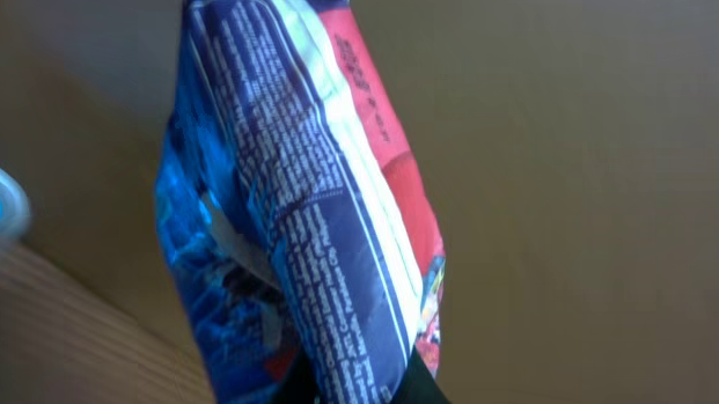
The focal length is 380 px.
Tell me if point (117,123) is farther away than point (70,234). No
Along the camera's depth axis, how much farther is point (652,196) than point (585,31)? Approx. 0.074m
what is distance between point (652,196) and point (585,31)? Approx. 0.163m
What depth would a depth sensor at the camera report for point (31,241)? Approx. 0.272m
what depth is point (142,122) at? Approx. 0.252m
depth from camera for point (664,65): Approx. 0.255m
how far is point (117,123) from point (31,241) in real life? Approx. 0.115m
